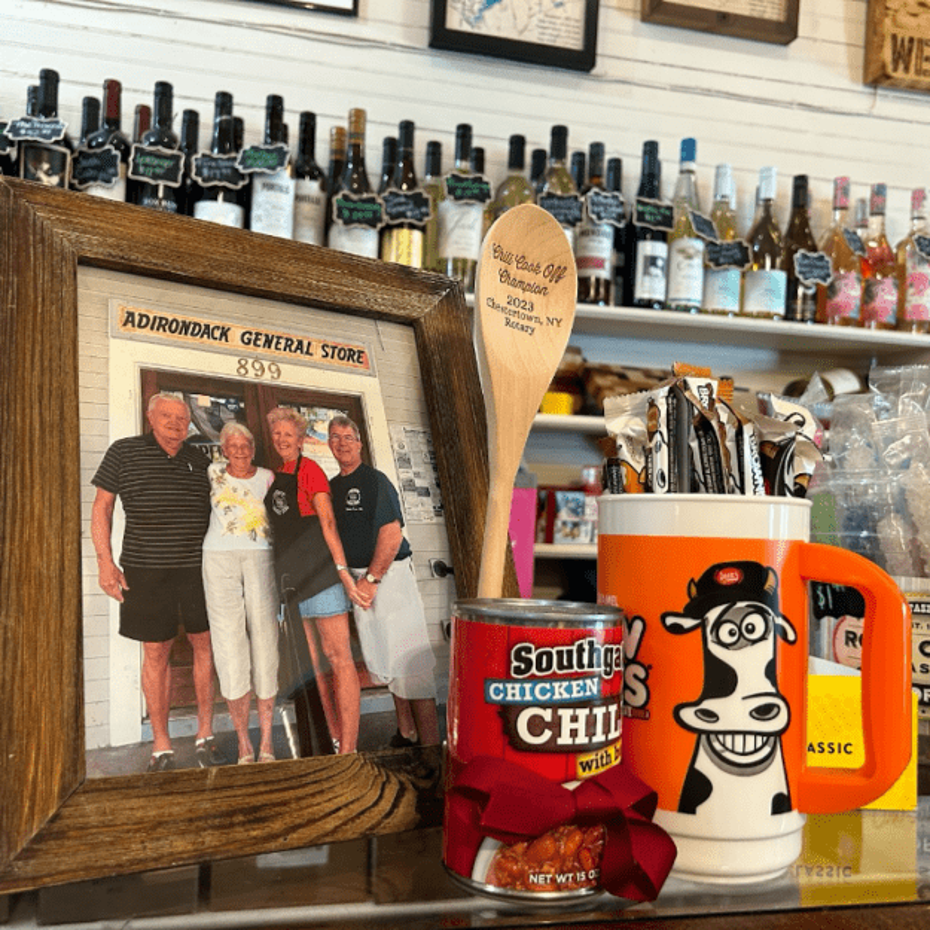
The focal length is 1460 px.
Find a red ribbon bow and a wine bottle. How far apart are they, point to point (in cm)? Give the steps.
Red ribbon bow: at (555, 807), depth ≈ 60.9 cm
Wine bottle: at (685, 238), depth ≈ 226.2 cm
Offset in the image plane ≈ 57.8 cm
Depth offset = 226.2 - 60.9 = 165.3 cm
Total distance = √(offset in the image plane² + depth offset²) = √(57.8² + 165.3²) = 175.1 cm
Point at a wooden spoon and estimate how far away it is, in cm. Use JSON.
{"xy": [517, 350], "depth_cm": 74.1}
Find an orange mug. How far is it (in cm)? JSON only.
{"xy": [740, 673], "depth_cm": 66.9}
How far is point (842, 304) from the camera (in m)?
2.379
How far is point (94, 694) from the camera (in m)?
0.626
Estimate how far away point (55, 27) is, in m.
2.224
